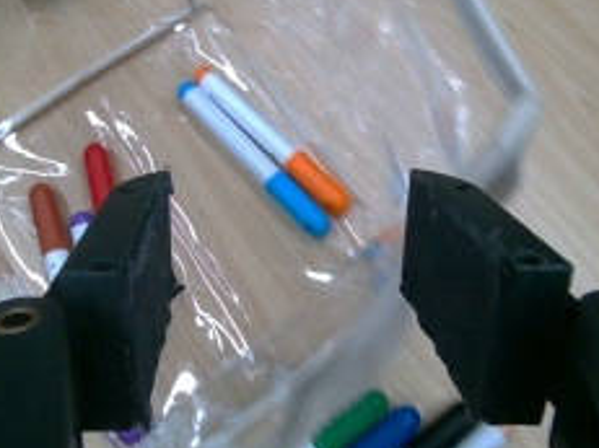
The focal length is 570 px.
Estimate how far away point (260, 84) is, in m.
0.384
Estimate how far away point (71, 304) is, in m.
0.072
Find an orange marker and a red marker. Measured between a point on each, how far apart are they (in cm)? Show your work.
Orange marker: at (291, 156), depth ≈ 34.9 cm
Red marker: at (97, 156), depth ≈ 35.4 cm
Offset in the image plane ≈ 12.1 cm
Depth offset = 35.4 − 34.9 = 0.5 cm
Total distance = √(offset in the image plane² + depth offset²) = √(12.1² + 0.5²) = 12.1 cm
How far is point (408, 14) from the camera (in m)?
0.402
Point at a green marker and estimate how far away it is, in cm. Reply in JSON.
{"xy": [356, 420], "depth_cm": 29.7}
